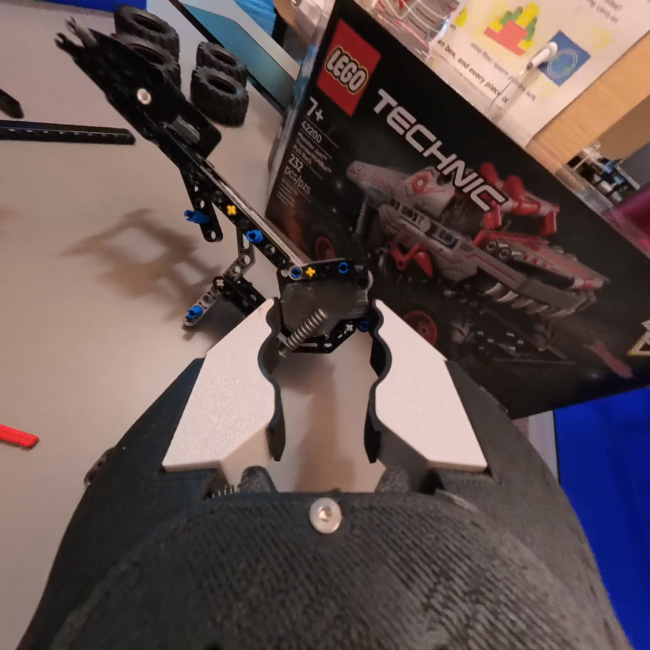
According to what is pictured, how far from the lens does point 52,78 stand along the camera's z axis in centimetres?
21.2

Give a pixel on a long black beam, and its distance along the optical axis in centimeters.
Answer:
(63, 135), 18.4 centimeters

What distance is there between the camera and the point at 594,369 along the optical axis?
0.522 feet

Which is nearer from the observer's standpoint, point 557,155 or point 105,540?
point 105,540

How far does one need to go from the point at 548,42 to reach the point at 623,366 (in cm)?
23.8

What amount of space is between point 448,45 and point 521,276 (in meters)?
0.211

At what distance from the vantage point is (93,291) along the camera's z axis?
14.7 cm

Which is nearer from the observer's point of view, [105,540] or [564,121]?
[105,540]

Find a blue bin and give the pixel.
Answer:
(605, 492)

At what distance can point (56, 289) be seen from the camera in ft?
0.459

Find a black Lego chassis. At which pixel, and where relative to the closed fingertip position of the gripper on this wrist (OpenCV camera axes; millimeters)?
(246, 225), offset (-37, -32, -25)

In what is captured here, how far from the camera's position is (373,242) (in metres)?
0.194

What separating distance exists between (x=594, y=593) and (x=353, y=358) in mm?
161

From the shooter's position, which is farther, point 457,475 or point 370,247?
point 370,247

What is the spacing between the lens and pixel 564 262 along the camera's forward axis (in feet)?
0.463

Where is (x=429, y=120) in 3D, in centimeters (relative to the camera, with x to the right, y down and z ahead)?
(5.4, -10.6, 14.1)

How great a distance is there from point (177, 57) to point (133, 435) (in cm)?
40.3

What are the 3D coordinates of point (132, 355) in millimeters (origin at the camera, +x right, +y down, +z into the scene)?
(-99, 16, 140)

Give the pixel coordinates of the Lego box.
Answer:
(457,211)

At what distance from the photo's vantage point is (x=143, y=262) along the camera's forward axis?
168mm

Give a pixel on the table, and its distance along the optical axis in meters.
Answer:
(70,334), 0.133 meters

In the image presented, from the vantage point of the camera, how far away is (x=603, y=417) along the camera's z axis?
0.232 meters
